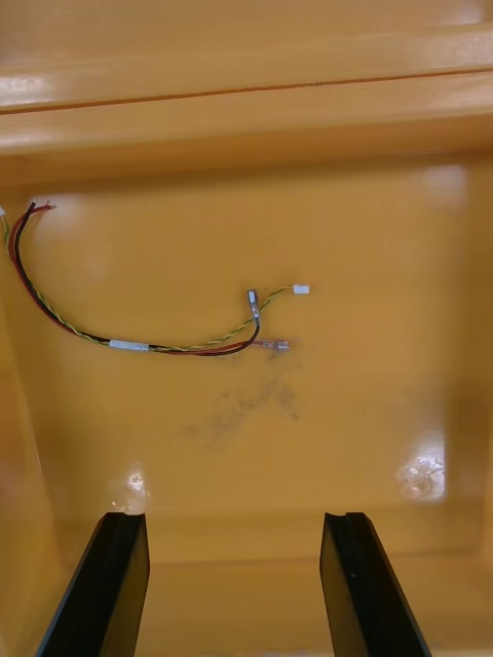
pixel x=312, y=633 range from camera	242 mm
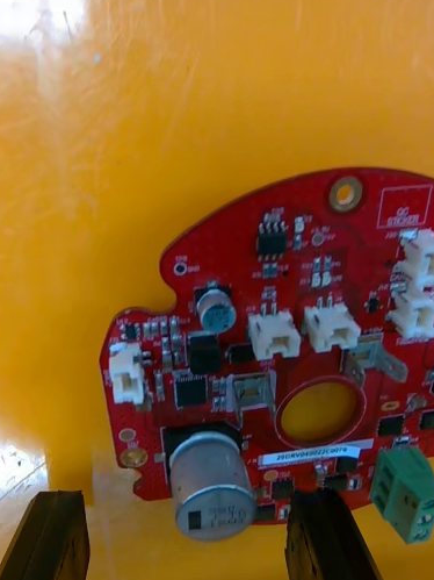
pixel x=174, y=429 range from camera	98 mm
